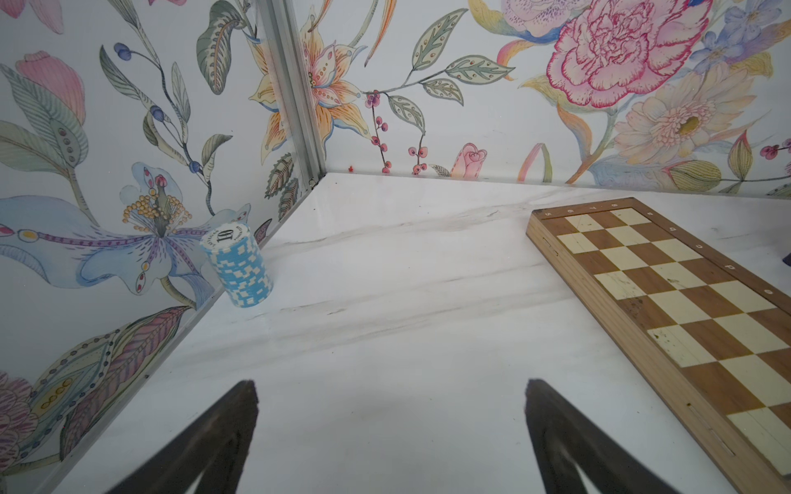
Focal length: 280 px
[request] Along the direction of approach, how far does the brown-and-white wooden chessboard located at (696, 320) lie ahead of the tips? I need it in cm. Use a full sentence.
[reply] The fingertips would come level with the brown-and-white wooden chessboard after a forward move of 8.5 cm.
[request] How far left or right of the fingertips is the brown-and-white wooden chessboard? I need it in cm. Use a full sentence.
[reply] Seen from the wrist camera, the brown-and-white wooden chessboard is offset from the fingertips by 21.5 cm right.
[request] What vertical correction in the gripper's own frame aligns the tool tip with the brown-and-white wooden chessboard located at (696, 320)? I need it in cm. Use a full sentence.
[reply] The up/down move of the end effector in its own frame that lines it up with the brown-and-white wooden chessboard located at (696, 320) is 4.6 cm down.
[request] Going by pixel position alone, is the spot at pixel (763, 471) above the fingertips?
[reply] No.
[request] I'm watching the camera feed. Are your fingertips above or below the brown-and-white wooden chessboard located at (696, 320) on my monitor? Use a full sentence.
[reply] The fingertips appear below the brown-and-white wooden chessboard located at (696, 320) in the image.
